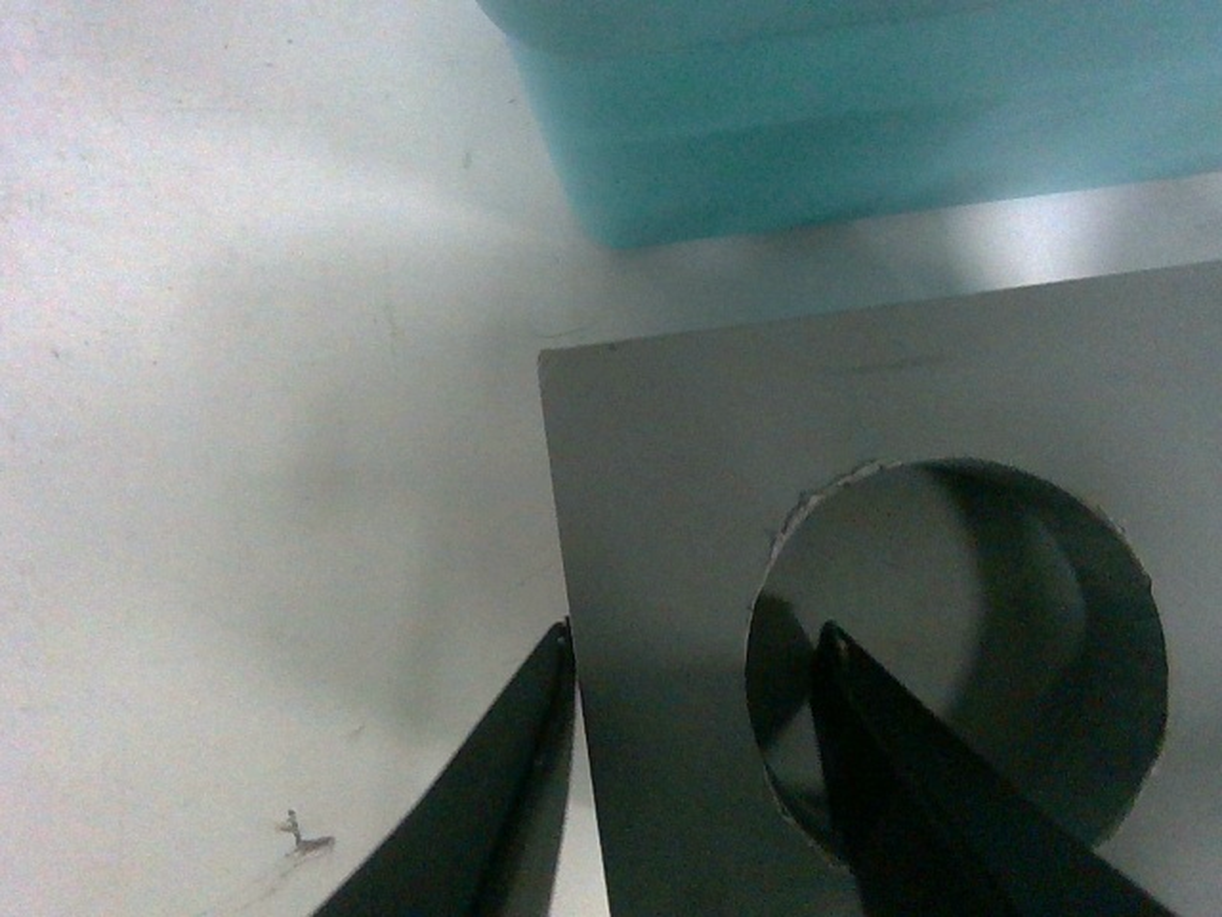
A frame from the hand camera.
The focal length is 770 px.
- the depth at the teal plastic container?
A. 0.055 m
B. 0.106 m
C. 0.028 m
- B
